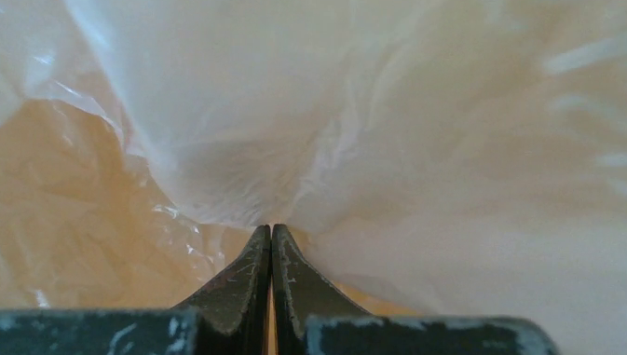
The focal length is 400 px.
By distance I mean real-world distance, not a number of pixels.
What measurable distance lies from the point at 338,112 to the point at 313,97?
0.041 feet

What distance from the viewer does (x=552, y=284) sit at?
191 millimetres

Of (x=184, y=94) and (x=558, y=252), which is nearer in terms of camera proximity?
(x=184, y=94)

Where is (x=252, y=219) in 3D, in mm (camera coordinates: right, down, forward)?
(-28, 19, 183)

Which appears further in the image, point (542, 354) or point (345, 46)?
point (345, 46)

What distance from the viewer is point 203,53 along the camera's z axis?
0.16m

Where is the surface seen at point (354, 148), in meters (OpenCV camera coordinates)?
(0.017, -0.012, 0.172)

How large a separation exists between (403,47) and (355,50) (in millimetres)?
20

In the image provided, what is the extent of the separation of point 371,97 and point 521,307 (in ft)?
0.38

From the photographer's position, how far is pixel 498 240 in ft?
0.62

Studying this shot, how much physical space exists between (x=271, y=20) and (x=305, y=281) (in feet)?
0.36

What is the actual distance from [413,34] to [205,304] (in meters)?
0.14

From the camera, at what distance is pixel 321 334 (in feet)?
0.11

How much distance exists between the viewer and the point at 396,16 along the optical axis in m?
0.16

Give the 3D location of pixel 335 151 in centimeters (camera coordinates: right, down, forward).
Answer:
(0.9, -1.1, 17.3)

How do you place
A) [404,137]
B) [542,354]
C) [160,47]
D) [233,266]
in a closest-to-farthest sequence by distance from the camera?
1. [542,354]
2. [233,266]
3. [160,47]
4. [404,137]

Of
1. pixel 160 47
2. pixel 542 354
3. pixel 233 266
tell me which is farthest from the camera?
pixel 160 47

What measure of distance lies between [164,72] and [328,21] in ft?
0.23

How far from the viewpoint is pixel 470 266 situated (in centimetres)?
18.8

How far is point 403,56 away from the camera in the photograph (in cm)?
16.7

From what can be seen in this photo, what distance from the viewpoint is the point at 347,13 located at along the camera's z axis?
16.1cm

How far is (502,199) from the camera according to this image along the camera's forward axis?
0.19m

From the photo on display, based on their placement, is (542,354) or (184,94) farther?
(184,94)
